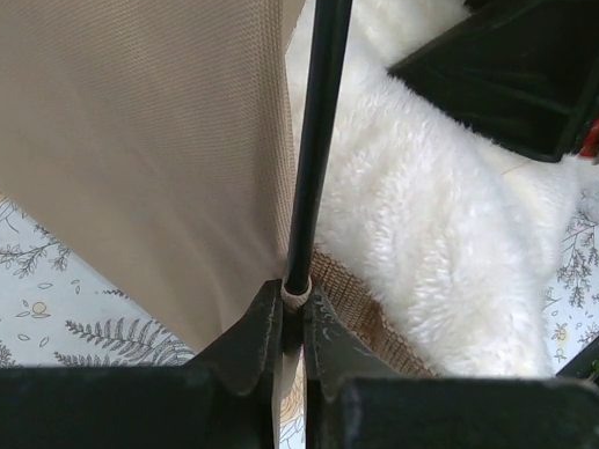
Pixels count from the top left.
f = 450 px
Along the viewing direction, how far away is the surface at (37, 357) in centimeters? Tell me briefly.
Its depth is about 27.3 cm.
Along the viewing direction, how far away is the surface at (261, 19) in centimeters? Tell me briefly.
Its depth is about 9.8 cm.
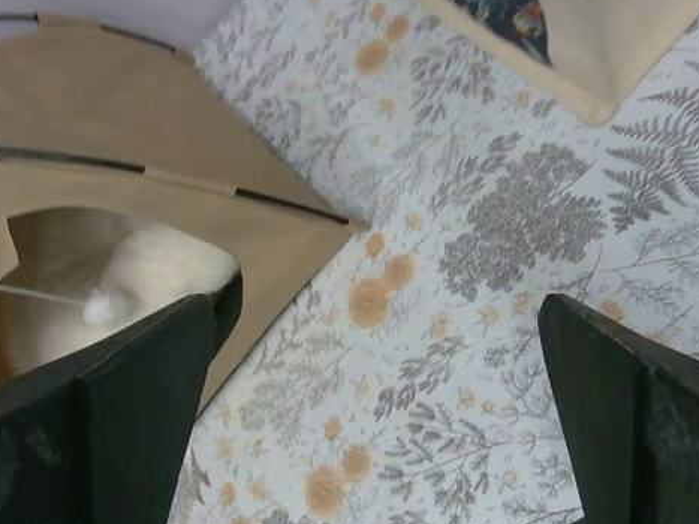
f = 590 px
Along the viewing direction, how far away is the surface at (428, 473) in centimeters? Tell me briefly.
Its depth is about 48.0 cm.
Along the viewing direction, how far away is the surface at (24, 192) in centimeters? Tell me briefly.
Its depth is about 44.4 cm.
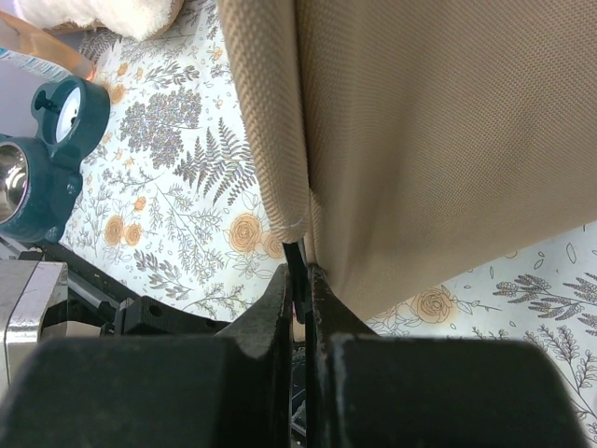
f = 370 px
Along the viewing direction, how far away is the surface at (83, 110) in centimeters? Tell me briefly.
Its depth is about 50.1 cm.
Along the viewing direction, how far away is the surface at (54, 132) in centimeters? Tell me briefly.
Its depth is about 55.5 cm.
